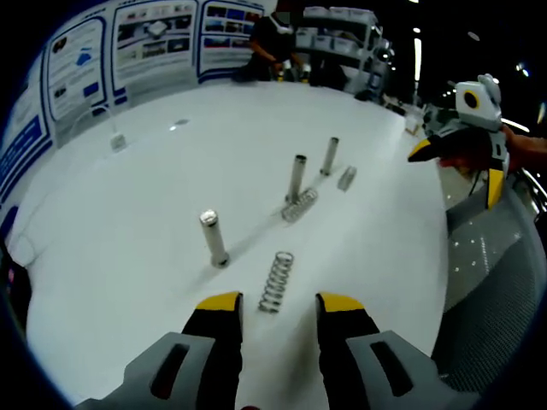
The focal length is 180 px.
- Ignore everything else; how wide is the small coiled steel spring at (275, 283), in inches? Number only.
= 0.7
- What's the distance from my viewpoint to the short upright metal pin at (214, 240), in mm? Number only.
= 115
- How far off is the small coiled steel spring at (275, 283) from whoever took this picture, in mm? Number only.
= 139
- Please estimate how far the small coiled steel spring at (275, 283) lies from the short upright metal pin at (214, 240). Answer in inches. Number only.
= 2.4
